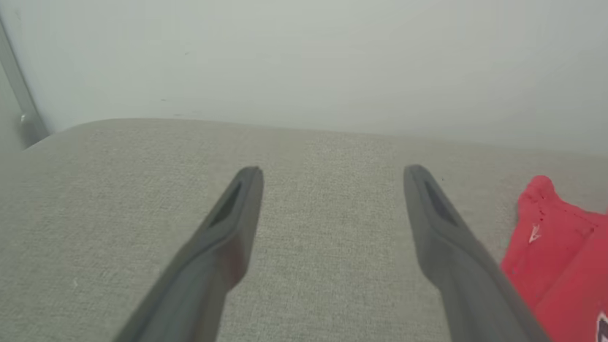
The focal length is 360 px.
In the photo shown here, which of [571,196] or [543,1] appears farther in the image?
[543,1]

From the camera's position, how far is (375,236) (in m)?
0.277

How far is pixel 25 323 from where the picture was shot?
0.230m

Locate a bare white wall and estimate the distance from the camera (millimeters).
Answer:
(349, 10), 541 millimeters

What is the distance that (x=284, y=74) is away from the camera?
0.622m

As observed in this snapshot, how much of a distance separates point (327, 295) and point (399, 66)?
447 mm

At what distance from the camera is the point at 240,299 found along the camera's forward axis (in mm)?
236

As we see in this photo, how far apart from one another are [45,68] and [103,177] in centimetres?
50.1

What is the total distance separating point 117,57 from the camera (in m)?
0.665

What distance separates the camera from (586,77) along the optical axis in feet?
1.720

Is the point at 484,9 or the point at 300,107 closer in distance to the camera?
the point at 484,9

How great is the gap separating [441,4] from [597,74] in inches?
11.39

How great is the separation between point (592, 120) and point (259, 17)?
23.57 inches

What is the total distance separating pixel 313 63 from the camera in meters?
0.600

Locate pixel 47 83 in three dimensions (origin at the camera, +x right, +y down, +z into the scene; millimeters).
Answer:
(-493, -170, 726)

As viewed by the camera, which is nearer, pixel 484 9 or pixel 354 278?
pixel 354 278

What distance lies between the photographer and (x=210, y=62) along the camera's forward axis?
2.087ft

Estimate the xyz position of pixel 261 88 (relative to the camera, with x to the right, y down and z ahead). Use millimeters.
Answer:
(-76, -149, 647)
